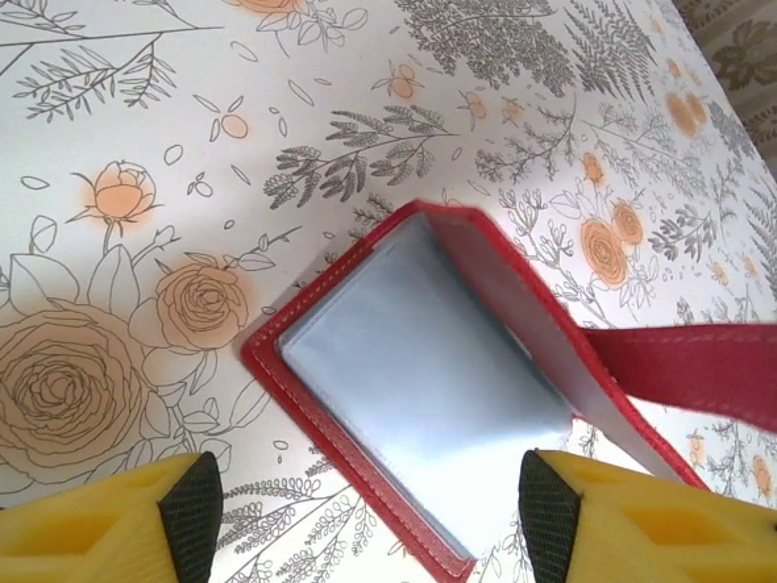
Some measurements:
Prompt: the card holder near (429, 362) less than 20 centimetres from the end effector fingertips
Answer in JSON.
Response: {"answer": true}

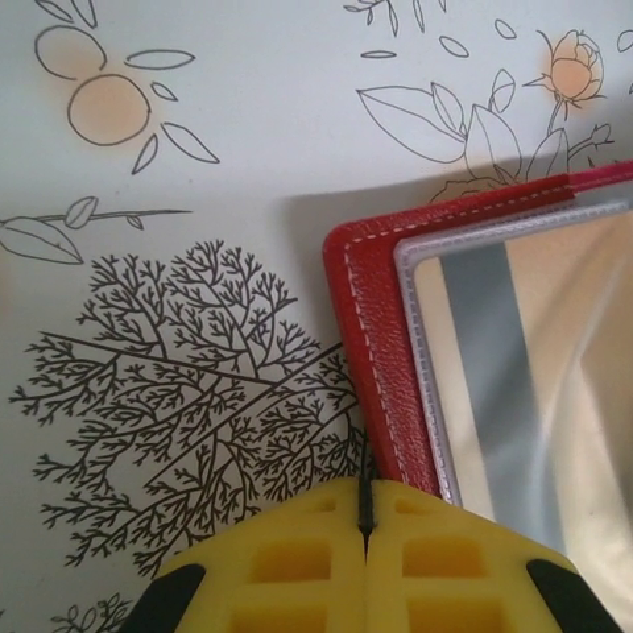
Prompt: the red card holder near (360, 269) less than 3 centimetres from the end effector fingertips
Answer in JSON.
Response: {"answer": false}

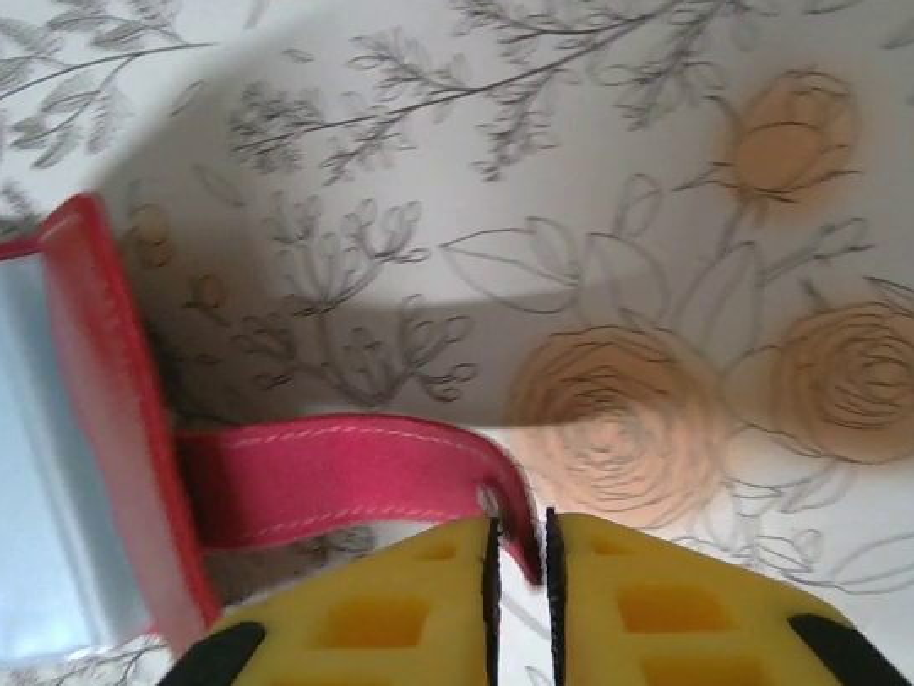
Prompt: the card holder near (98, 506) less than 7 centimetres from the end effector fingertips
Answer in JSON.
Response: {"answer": false}

